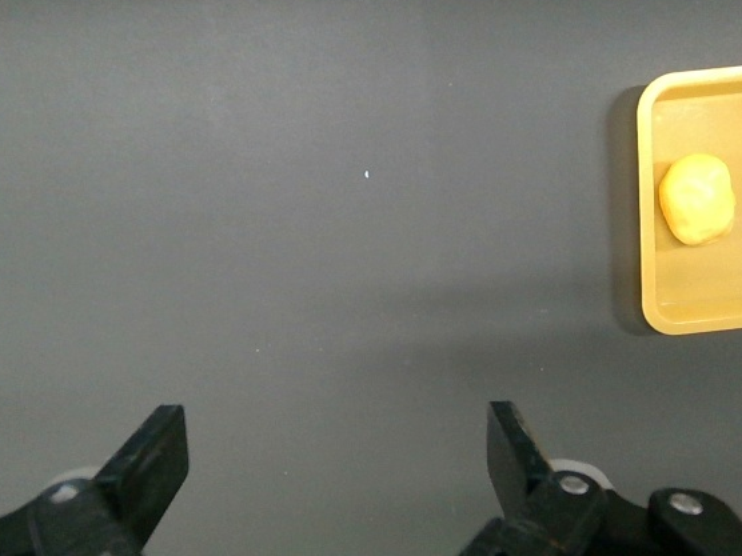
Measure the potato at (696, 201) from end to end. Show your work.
Physical size ≈ 8.7 cm
Edges: (687, 154), (705, 242)
Size in pixels = √((705 − 687)² + (242 − 154)²) = 90 px
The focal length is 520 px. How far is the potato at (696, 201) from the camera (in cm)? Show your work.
Depth = focal length × physical size ÷ size in pixels = 520 × 8.7 ÷ 90 = 50.3 cm
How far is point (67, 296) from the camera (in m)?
0.543
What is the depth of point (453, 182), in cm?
53.3
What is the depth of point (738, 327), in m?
0.539
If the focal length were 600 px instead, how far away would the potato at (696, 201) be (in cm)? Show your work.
Depth = focal length × physical size ÷ size in pixels = 600 × 8.7 ÷ 90 = 58.0 cm
